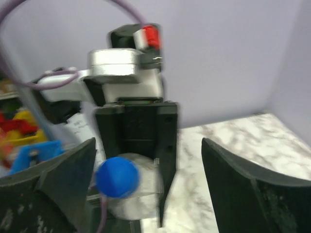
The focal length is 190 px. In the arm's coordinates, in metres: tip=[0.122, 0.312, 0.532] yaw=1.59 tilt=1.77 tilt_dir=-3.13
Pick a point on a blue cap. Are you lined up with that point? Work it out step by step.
Blue cap: pixel (117, 177)
Going straight down, the gripper lands at: (154, 181)
Offset right in the image ≈ -0.023 m
Offset up in the image ≈ -0.024 m (measured in the arm's xy plane; from this camera angle, the point appears above the landing spot)
Image right, in the arm's axes = (cos(yaw), sin(yaw)) = (cos(1.59), sin(1.59)) = (-0.019, 1.000)
Image up, in the arm's axes = (-sin(yaw), cos(yaw)) = (-1.000, -0.019)
Move = offset right × image right + offset up × image up = -0.023 × (-0.019, 1.000) + (-0.024) × (-1.000, -0.019) = (0.024, -0.023) m
New position = tip + move = (0.122, 0.312) + (0.024, -0.023) = (0.146, 0.289) m
Distance to move = √(0.024² + (-0.023)²) = 0.033 m
Lined up (within 0.02 m)? 0.033 ≥ 0.02, so no
